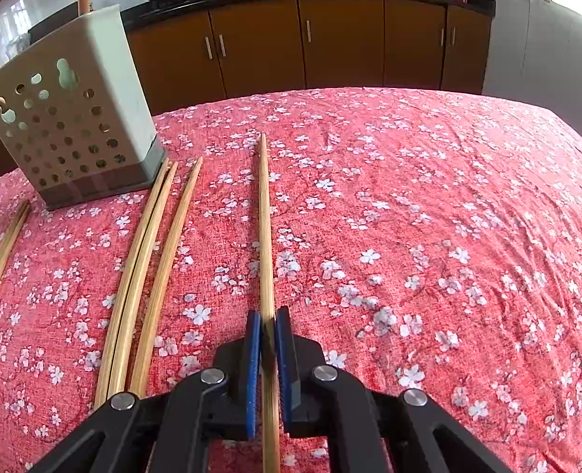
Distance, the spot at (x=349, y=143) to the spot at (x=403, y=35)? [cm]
Roughly 135.1 centimeters.

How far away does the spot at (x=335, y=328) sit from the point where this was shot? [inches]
Roughly 4.9 inches.

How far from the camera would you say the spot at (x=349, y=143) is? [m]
Roughly 0.226 meters.

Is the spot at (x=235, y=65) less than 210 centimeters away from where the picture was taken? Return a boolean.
True

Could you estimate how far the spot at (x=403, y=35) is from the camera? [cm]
Roughly 108.9 centimeters.

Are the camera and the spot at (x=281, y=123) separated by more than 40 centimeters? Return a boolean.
False

